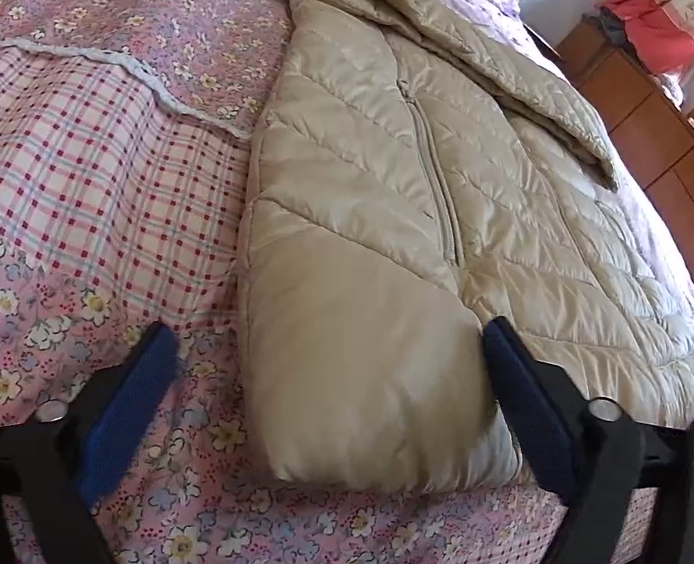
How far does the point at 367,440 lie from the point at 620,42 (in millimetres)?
2402

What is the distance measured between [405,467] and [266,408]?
3.6 centimetres

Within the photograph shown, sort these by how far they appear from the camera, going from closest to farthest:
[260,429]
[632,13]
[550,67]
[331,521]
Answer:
1. [260,429]
2. [331,521]
3. [550,67]
4. [632,13]

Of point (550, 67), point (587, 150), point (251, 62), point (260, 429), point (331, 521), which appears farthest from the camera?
point (550, 67)

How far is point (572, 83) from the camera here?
6.163 feet

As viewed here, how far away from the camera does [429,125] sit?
0.712 feet

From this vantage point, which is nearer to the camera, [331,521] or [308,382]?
[308,382]

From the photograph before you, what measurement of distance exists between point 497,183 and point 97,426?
21.2cm

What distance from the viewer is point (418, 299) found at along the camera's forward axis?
0.120m

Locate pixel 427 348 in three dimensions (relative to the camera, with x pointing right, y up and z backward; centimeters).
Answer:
(2.1, -1.8, -11.0)

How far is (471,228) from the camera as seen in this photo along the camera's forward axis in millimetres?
177

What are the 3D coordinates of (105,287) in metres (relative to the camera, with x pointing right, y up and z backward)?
(-0.068, -0.004, -0.105)

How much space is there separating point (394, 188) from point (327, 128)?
0.035 metres

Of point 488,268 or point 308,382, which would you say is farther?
point 488,268

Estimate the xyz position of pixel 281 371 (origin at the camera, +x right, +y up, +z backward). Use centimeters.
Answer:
(-1.5, -2.0, -9.3)

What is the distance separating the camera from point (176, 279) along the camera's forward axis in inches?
4.77

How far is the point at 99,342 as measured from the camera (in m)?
0.099

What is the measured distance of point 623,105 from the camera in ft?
5.198

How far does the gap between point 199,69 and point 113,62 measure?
0.044m

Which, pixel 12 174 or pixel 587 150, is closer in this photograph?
pixel 12 174

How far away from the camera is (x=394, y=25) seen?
10.91 inches

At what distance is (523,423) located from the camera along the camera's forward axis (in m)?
0.091

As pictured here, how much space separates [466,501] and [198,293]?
0.125m
